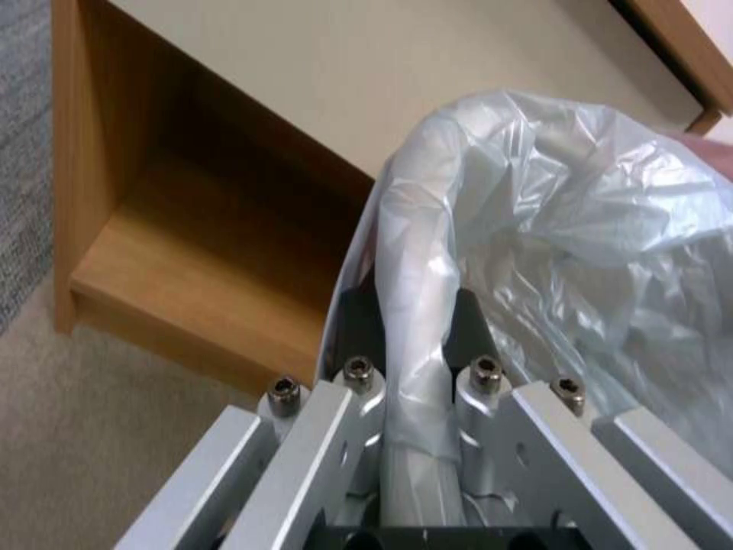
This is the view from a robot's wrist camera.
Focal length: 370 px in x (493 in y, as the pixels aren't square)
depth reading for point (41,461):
12.5 inches
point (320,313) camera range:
18.6 inches
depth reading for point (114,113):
12.4 inches
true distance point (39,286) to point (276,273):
9.5 inches
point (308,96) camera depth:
9.5 inches
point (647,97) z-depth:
9.0 inches
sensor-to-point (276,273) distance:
18.3 inches
